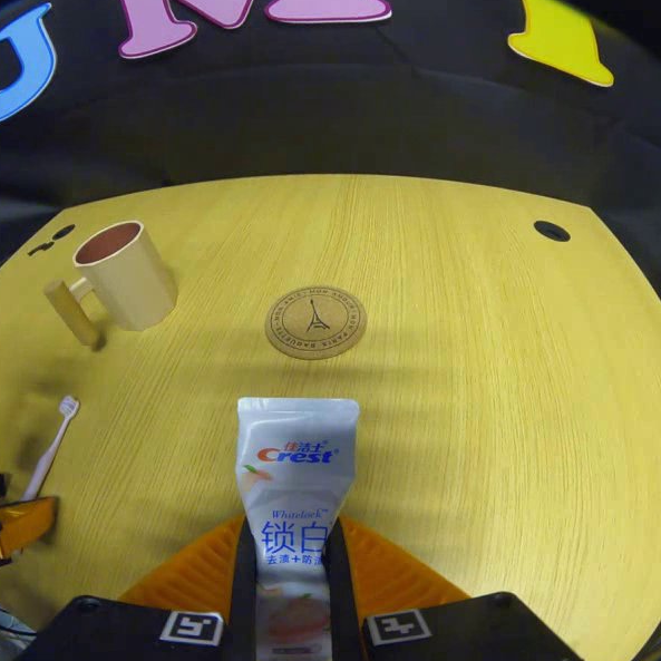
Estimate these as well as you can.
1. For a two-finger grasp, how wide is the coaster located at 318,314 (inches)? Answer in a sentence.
Measured across, the coaster located at 318,314 comes to 3.8 in.
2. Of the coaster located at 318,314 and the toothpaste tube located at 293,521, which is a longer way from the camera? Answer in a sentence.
In terms of distance to the camera, between the coaster located at 318,314 and the toothpaste tube located at 293,521 the larger belongs to the coaster.
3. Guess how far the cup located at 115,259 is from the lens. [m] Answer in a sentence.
The cup located at 115,259 is at a depth of 0.290 m.
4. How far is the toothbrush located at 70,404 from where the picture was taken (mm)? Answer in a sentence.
The camera sees the toothbrush located at 70,404 at a depth of 308 mm.
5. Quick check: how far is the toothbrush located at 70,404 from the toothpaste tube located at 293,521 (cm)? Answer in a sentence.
Measured in 3D, the distance from the toothbrush located at 70,404 to the toothpaste tube located at 293,521 is 28.6 cm.
